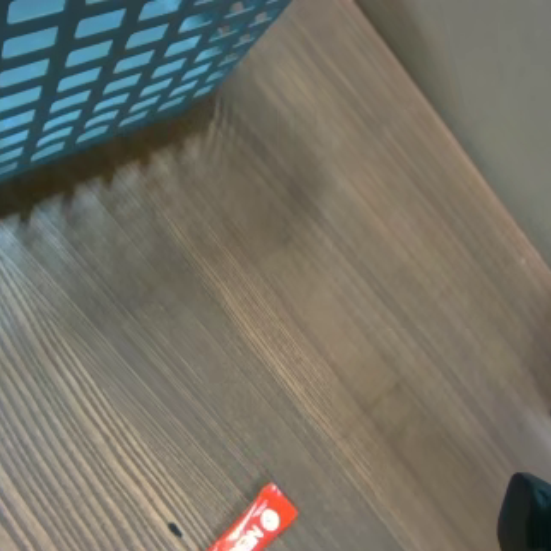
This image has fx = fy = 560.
Before approaching the red packet, how far must I move horizontally and vertically to be lined up, in millimetres? No need to be exact. Reply in plain English.
=> Shift it 35 mm right and 252 mm down.
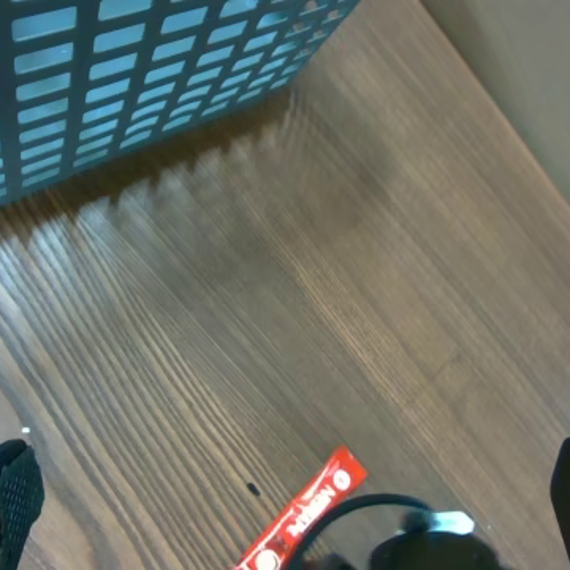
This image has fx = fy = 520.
Before approaching the red packet, how far must I move horizontally and vertically to be lined up, in millimetres? No need to be exact. Reply in plain English.
=> Shift it 35 mm right and 251 mm down.
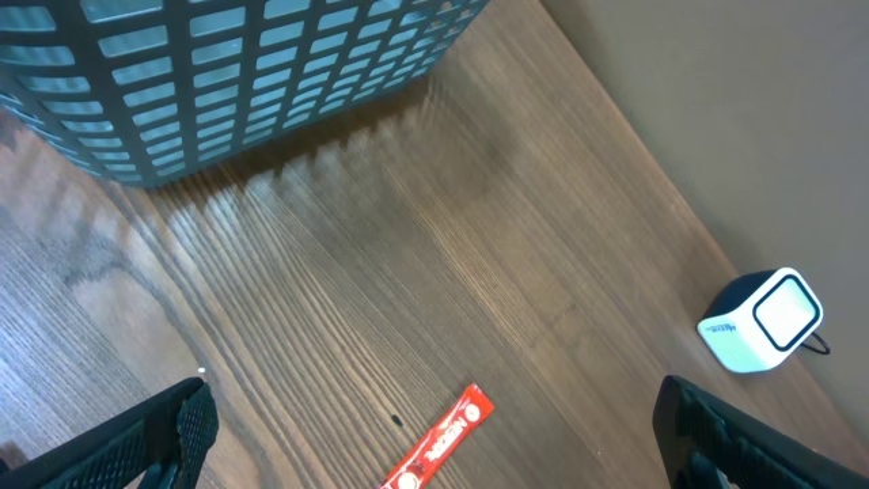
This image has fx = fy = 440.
Before approaching the red packet, how far must I move horizontally and vertically to be lined up, in millimetres? No need to be exact. Reply in plain English.
=> Shift it 4 mm right and 267 mm down.
